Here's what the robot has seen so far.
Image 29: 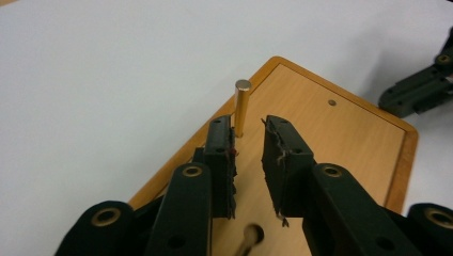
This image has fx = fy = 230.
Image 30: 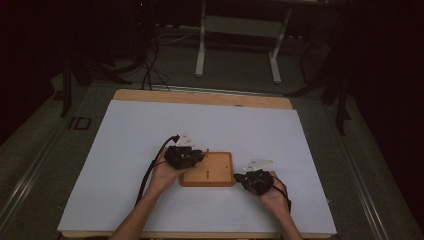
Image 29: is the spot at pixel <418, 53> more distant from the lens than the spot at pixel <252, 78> yes
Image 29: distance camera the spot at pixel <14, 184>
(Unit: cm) 13.5
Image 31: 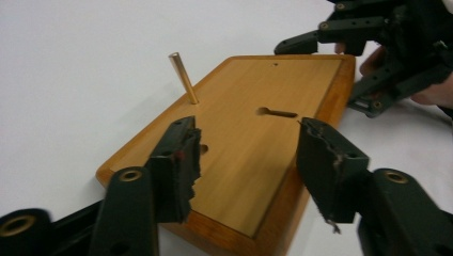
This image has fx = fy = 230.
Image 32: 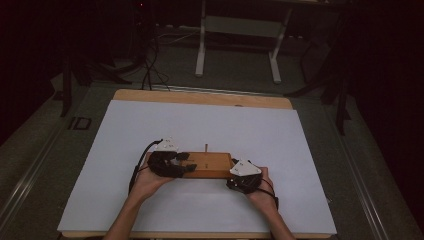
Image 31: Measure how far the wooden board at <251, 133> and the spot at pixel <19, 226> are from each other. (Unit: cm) 11.2
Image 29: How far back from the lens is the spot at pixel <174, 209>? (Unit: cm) 5.3
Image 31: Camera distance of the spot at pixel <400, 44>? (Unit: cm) 18.0
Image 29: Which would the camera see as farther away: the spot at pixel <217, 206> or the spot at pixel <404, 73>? spot at pixel <404, 73>
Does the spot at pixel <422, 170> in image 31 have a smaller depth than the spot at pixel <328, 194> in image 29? no
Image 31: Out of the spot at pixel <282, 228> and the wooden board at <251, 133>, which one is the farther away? wooden board at <251, 133>
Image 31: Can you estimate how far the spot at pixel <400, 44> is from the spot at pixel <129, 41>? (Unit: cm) 25.7
